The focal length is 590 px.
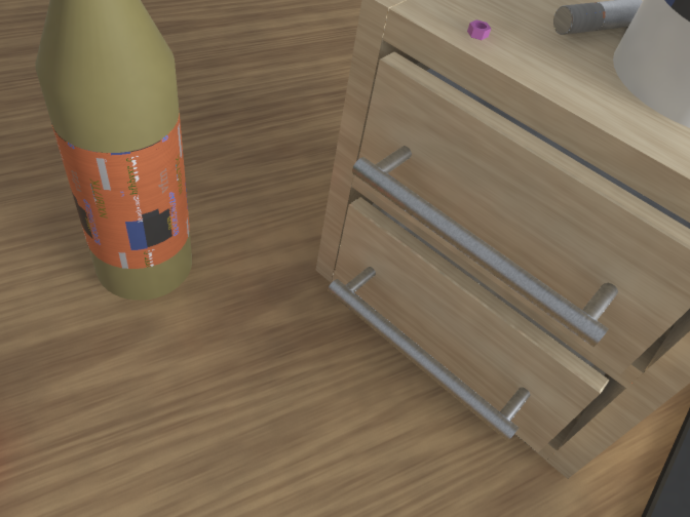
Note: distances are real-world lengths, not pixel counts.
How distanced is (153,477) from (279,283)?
177mm

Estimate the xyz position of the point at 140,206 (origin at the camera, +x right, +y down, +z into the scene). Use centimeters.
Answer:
(-13.3, -3.4, 38.1)

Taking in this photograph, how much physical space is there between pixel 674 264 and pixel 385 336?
0.18 meters

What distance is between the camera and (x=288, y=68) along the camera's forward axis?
680 mm

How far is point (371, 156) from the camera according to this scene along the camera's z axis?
14.22 inches

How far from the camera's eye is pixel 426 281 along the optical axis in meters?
0.39

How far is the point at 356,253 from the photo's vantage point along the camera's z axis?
0.43m

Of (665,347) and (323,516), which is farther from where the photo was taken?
(323,516)

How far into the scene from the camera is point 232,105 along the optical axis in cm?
62.3

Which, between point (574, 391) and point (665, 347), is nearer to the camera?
point (665, 347)

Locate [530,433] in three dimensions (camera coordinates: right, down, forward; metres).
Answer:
(0.123, 0.117, 0.399)

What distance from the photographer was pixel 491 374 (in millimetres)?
394

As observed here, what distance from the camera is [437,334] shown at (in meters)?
0.41

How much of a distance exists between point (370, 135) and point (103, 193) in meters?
0.17

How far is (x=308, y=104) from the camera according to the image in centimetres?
64.3
